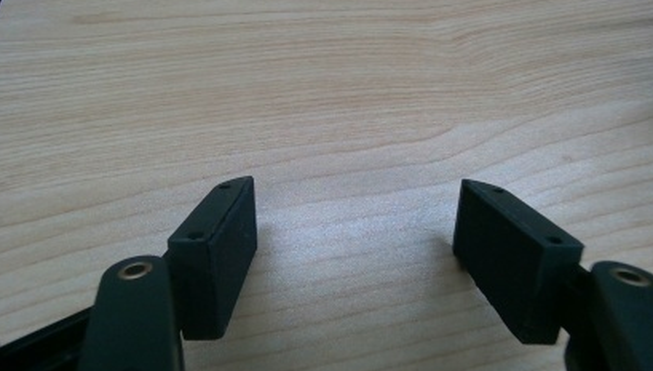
Estimate, in the real 3D scene, the distance from point (460, 29) to point (374, 147). I need it in cm. Roughly is fine. Digits only. 8
Any idea how far point (211, 197) is from point (380, 320) in cm? Roughly is fine. Digits only. 6
How far does point (374, 147) lie from the point of view of this shot in cm? Roughly is fine. Digits only. 13
